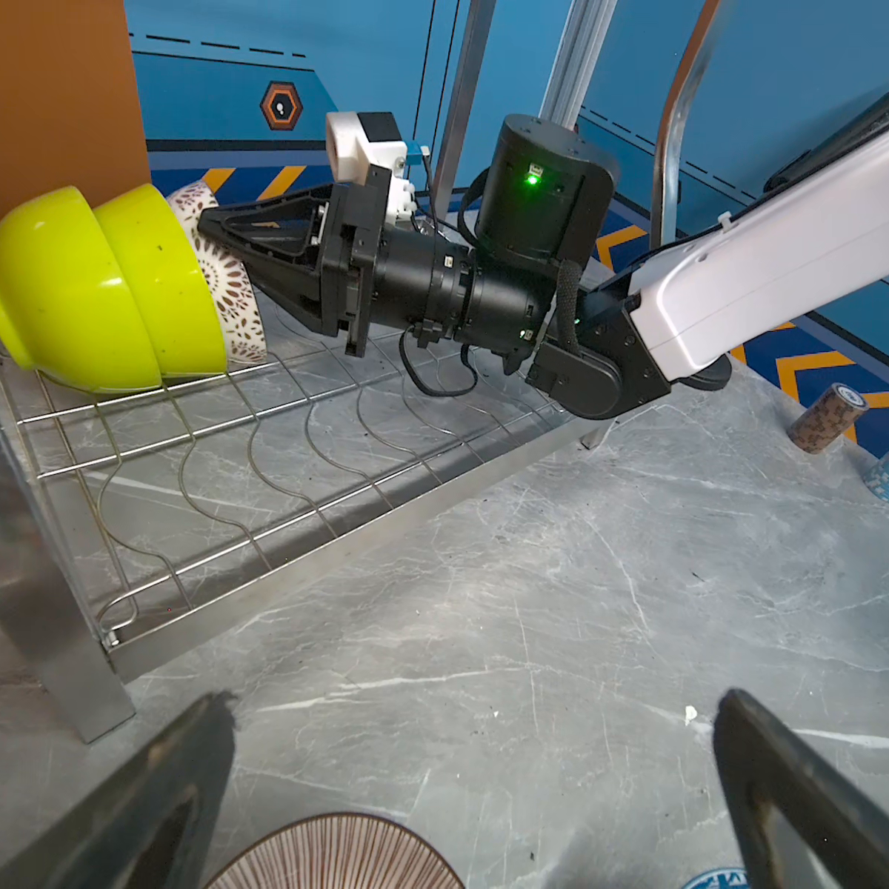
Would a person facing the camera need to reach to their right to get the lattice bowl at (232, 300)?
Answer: yes
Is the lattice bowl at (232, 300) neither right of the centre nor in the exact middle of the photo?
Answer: yes
